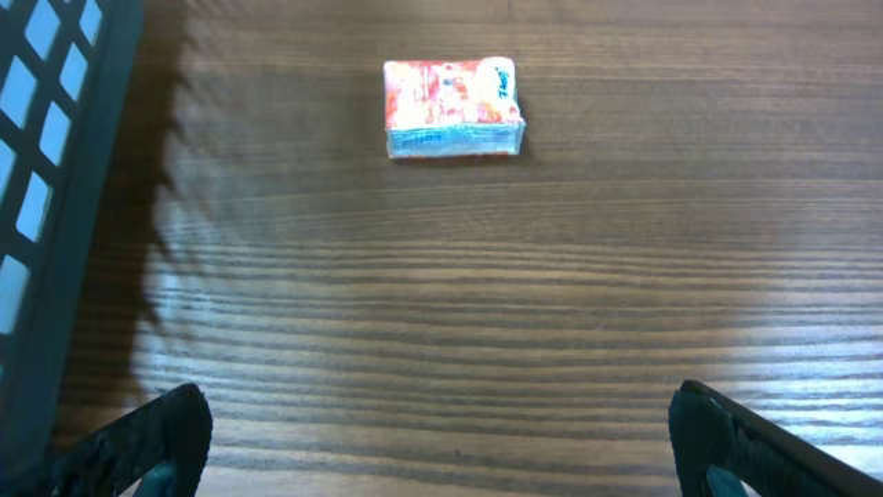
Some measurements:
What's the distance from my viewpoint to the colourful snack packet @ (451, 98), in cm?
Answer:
Roughly 24 centimetres.
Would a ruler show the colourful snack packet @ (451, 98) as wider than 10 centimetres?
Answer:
nope
